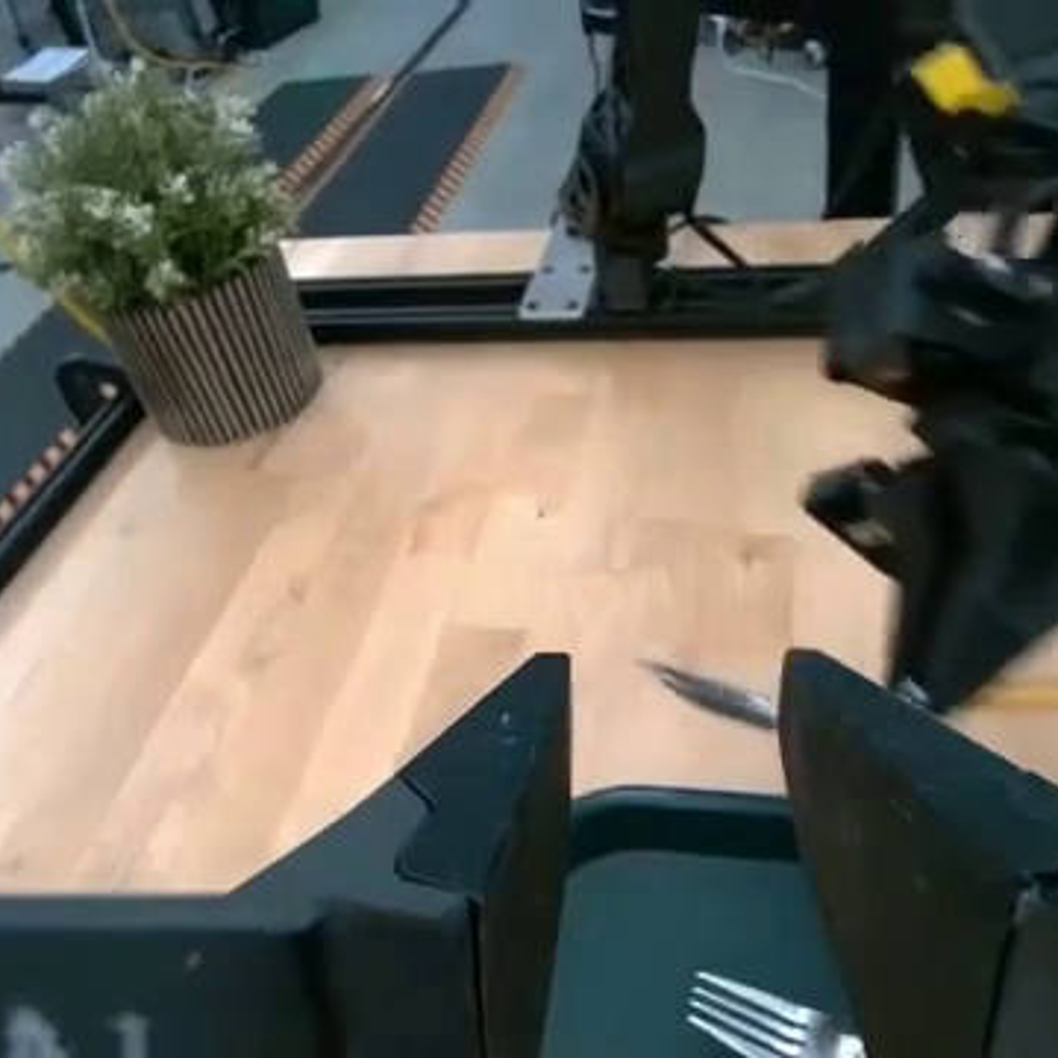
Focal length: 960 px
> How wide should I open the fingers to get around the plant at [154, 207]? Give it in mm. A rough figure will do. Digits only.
164
